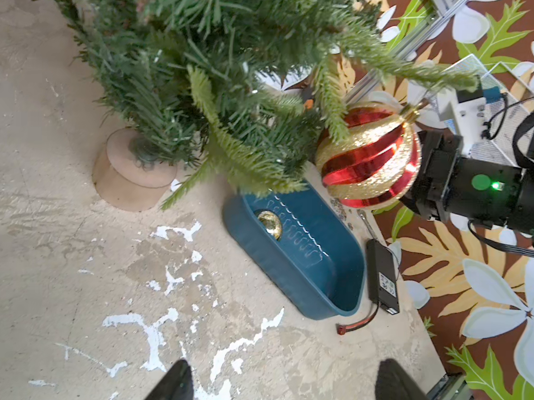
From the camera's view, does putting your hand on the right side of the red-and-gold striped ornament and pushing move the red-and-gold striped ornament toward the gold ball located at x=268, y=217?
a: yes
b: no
a
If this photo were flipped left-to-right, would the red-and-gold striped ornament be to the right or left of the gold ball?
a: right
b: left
b
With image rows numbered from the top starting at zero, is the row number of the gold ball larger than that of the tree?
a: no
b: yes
b
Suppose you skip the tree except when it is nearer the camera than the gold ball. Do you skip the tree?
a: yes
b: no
b
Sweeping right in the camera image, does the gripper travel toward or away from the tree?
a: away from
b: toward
a
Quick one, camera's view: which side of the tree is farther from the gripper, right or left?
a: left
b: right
a
